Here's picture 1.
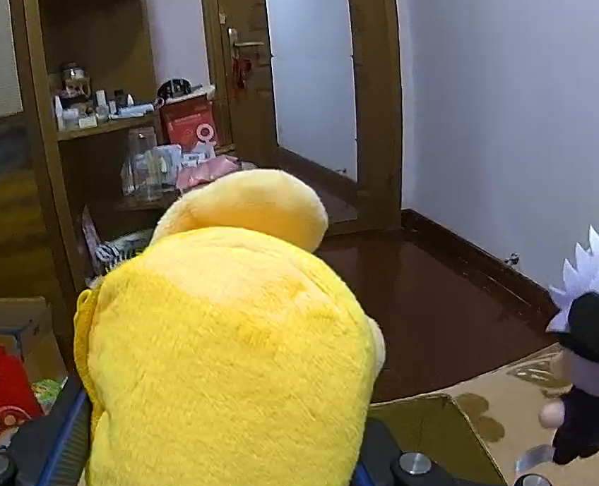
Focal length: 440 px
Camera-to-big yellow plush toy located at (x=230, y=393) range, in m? About 0.072 m.
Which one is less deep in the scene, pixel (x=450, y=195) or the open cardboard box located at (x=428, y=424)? The open cardboard box located at (x=428, y=424).
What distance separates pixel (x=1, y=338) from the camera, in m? About 0.864 m.
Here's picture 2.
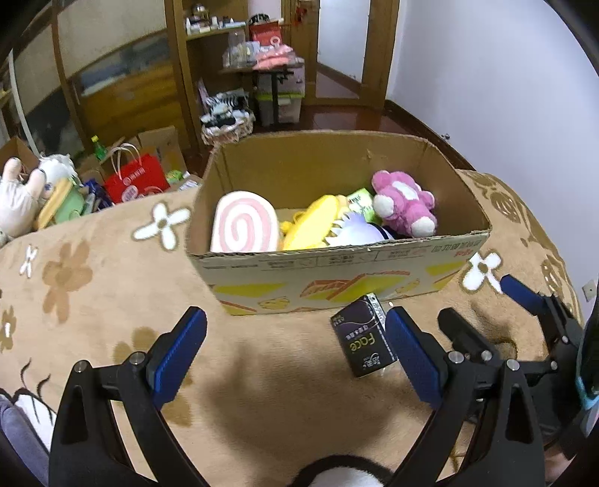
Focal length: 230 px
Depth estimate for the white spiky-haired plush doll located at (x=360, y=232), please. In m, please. About 0.195 m.
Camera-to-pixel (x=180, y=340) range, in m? About 0.077 m.
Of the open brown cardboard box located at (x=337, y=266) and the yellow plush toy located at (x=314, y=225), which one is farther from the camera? The yellow plush toy.
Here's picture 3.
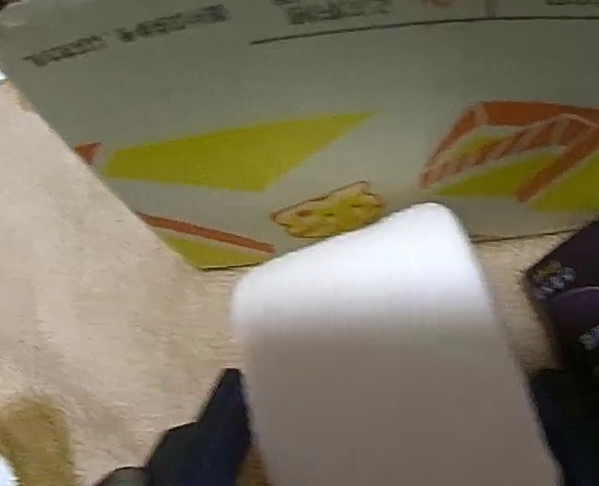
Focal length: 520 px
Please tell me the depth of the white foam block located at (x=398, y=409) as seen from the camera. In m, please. About 0.083 m.
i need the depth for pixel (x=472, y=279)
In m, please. About 0.088 m.
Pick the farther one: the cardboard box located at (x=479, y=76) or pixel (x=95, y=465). Pixel (x=95, y=465).
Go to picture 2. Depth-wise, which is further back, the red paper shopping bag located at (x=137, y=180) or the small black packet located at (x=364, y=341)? The red paper shopping bag.
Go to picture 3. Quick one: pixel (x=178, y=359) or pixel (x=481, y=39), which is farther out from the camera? Pixel (x=178, y=359).
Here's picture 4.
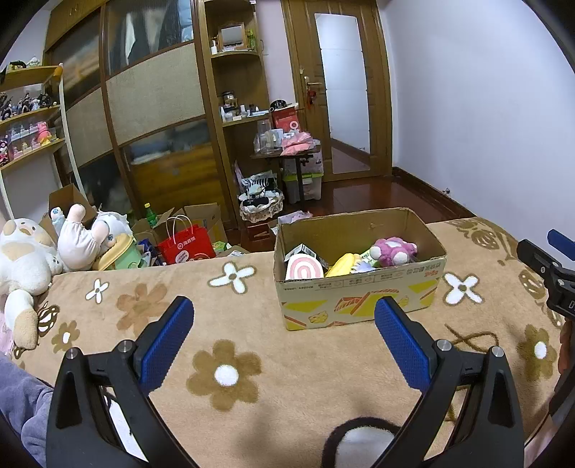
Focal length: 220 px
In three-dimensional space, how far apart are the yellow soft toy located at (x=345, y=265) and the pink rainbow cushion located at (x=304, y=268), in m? About 0.063 m.
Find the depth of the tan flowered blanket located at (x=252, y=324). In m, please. About 0.333 m.
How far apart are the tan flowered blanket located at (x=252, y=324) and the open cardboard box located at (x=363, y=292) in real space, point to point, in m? About 0.181 m.
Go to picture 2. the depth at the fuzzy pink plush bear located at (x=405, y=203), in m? About 0.194 m.
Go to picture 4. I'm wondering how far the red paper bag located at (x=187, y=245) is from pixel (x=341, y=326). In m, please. About 0.809 m.
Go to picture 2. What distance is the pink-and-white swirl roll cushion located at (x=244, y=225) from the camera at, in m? About 0.178 m.
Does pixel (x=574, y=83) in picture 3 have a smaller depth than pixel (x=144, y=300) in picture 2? Yep.
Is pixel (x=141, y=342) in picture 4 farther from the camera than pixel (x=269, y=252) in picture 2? Nope.
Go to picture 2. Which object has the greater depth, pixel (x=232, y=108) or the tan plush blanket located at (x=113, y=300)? Pixel (x=232, y=108).
